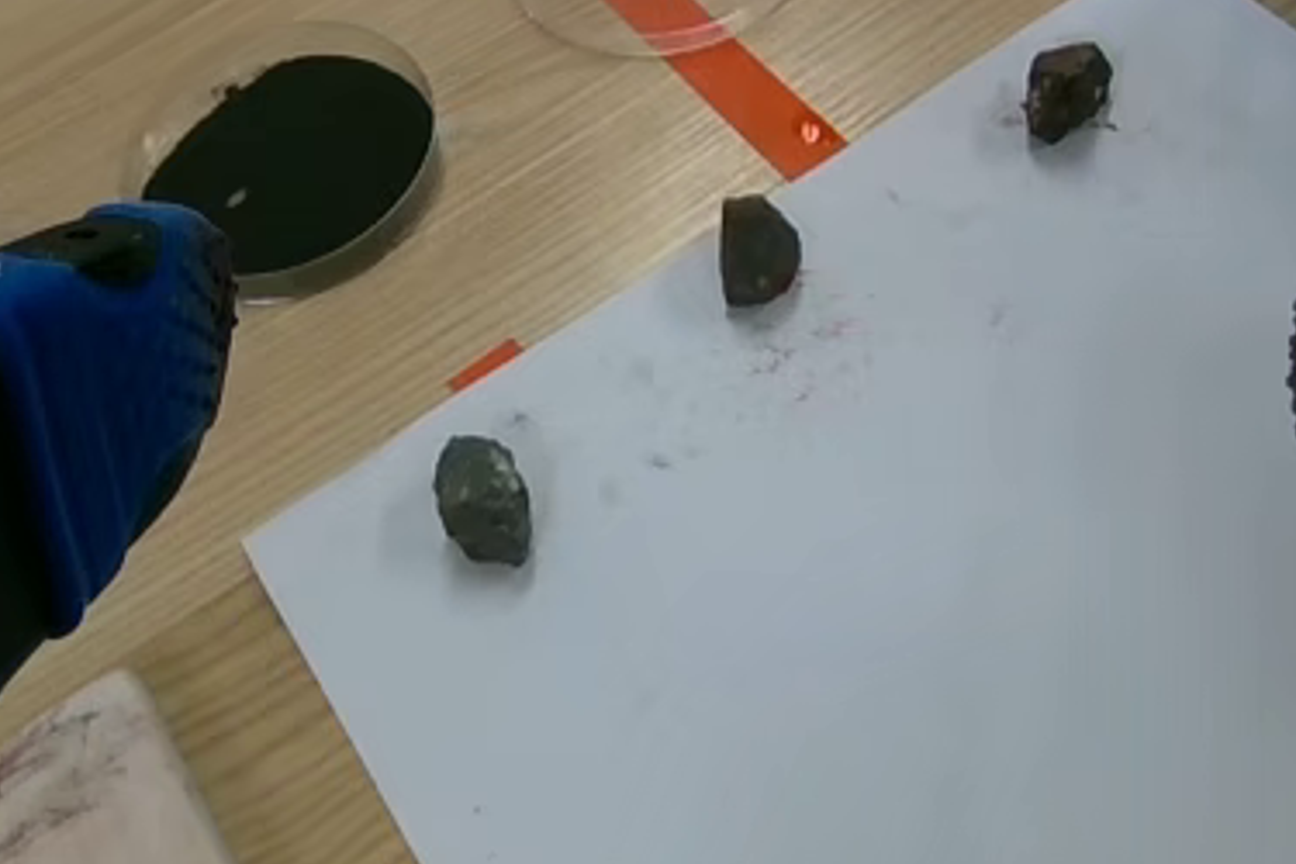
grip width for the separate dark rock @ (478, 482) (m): 0.02
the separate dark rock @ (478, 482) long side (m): 0.03
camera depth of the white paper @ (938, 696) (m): 0.28
